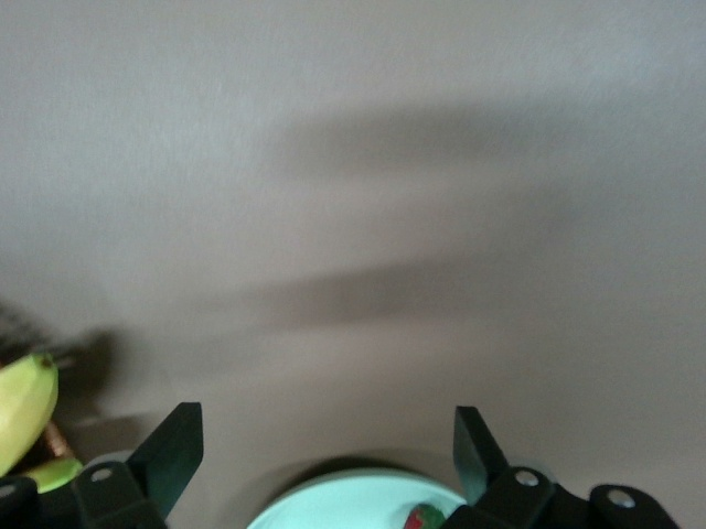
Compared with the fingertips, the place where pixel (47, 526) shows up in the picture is lower.
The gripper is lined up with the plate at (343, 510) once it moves 0.1cm to the right and 12.4cm down.
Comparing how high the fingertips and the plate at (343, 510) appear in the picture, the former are higher.
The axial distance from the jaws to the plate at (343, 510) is 13.1cm.
